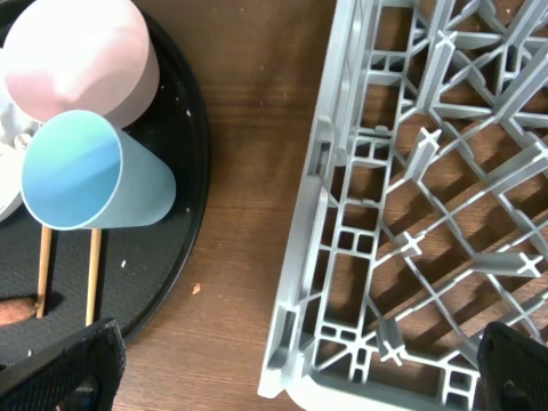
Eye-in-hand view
How far away from the viewer does the spot at pixel (x=346, y=135) sit?
A. 38.3 in
B. 79.0 in
C. 9.0 in
D. 18.6 in
C. 9.0 in
Distance between the spot at pixel (x=346, y=135) and the spot at pixel (x=190, y=18) please
A. 8.2 in
B. 12.6 in
C. 5.3 in
A. 8.2 in
the spot at pixel (x=521, y=85) or the spot at pixel (x=82, y=98) nearer to camera
A. the spot at pixel (x=82, y=98)
B. the spot at pixel (x=521, y=85)
B. the spot at pixel (x=521, y=85)
Estimate depth: the spot at pixel (x=190, y=18).
A. 6.5 in
B. 13.4 in
B. 13.4 in
Depth estimate for the spot at pixel (x=426, y=240), please.
A. 10.2 in
B. 4.7 in
C. 2.2 in
A. 10.2 in
Can you see whether the spot at pixel (x=46, y=368) or the spot at pixel (x=435, y=120) is farther from the camera?
A. the spot at pixel (x=46, y=368)
B. the spot at pixel (x=435, y=120)
B. the spot at pixel (x=435, y=120)
How far off is the spot at pixel (x=46, y=368) from the spot at pixel (x=521, y=85)?
A. 5.0 in
B. 1.3 in
C. 9.6 in
D. 2.6 in
C. 9.6 in
